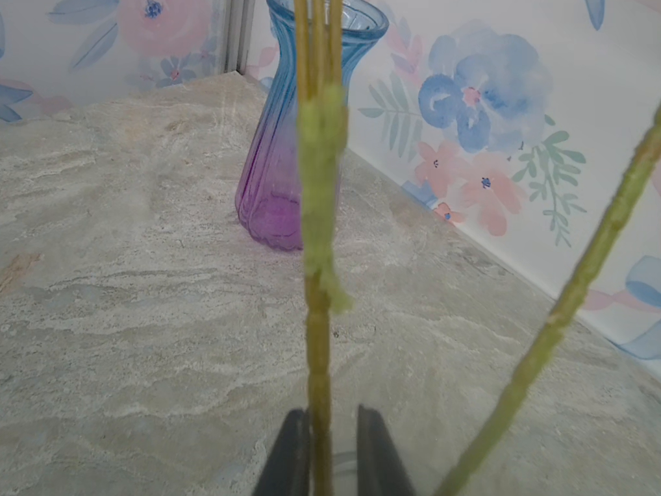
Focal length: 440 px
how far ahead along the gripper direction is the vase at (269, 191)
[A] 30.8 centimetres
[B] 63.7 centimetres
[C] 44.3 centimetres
A
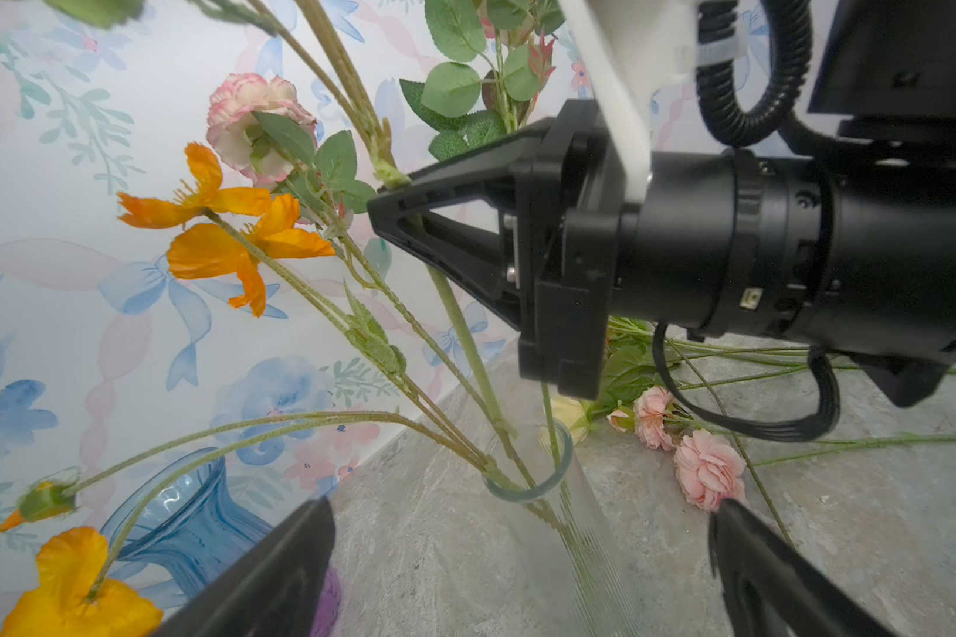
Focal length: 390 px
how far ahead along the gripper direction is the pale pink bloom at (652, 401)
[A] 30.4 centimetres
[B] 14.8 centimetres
A
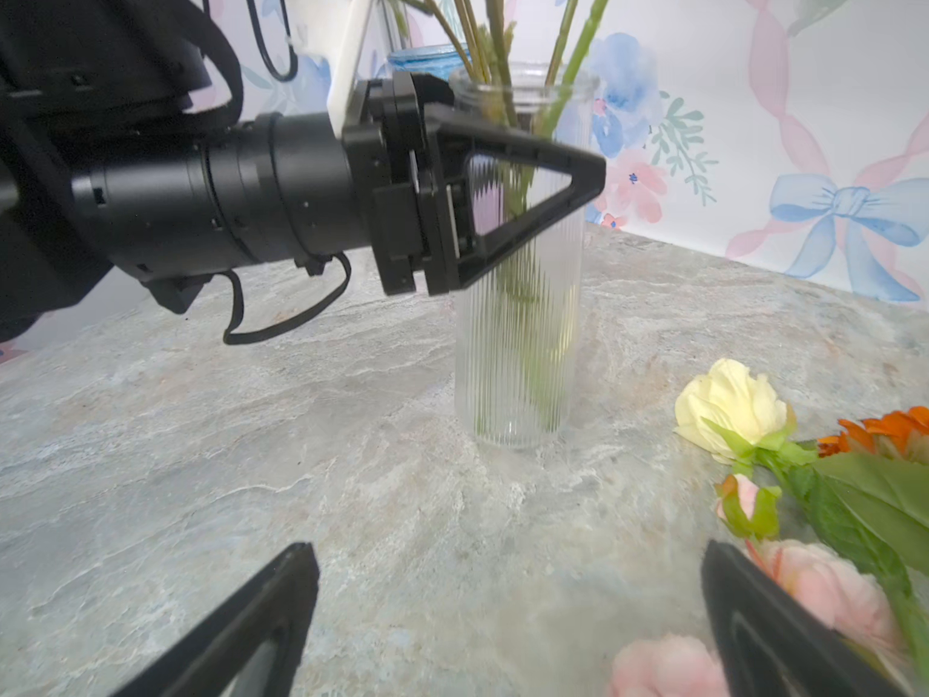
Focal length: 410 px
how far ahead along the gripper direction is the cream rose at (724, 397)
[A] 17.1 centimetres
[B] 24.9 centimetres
A
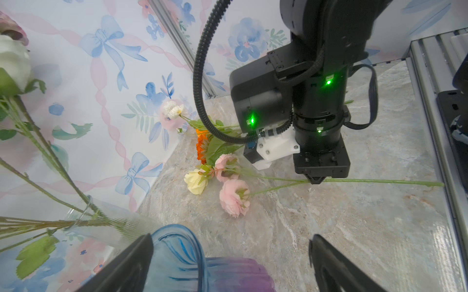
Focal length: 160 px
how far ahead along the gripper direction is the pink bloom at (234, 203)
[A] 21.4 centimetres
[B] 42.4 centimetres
A
